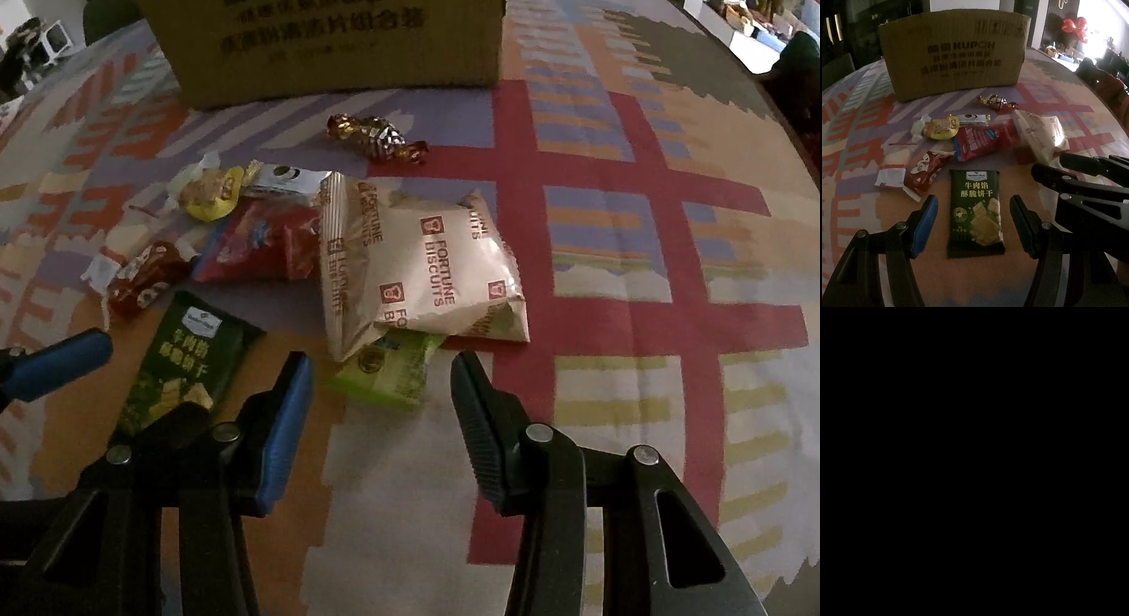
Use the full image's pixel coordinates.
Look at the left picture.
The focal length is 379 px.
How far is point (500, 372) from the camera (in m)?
0.13
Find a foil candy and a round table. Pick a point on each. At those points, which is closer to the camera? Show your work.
Foil candy: at (377, 137), depth ≈ 18.8 cm
Round table: at (683, 389), depth ≈ 11.3 cm
Depths: 11.3 < 18.8
Closer: round table
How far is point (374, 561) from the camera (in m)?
0.10
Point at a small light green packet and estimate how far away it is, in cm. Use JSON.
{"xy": [386, 369], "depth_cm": 12.4}
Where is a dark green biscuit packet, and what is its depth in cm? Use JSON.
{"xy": [187, 368], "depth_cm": 14.0}
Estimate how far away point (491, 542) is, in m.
0.10
